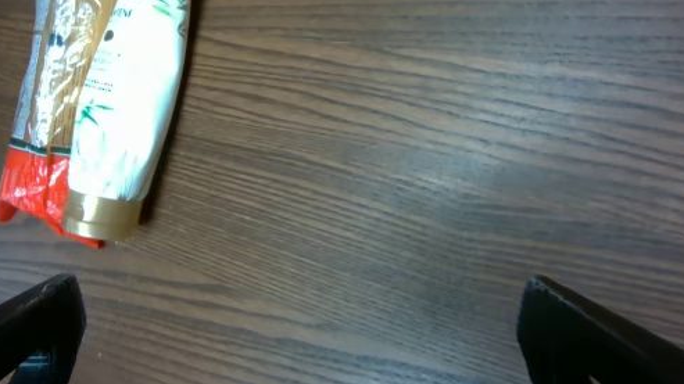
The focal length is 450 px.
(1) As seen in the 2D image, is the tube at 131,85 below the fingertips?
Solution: No.
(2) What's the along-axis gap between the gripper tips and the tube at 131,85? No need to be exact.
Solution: 20 cm or so.
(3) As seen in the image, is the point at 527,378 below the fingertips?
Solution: Yes.
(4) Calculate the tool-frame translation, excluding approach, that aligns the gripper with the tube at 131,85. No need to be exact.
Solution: Move the gripper 11 cm to the left and 2 cm down.
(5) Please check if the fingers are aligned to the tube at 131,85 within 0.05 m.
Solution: No
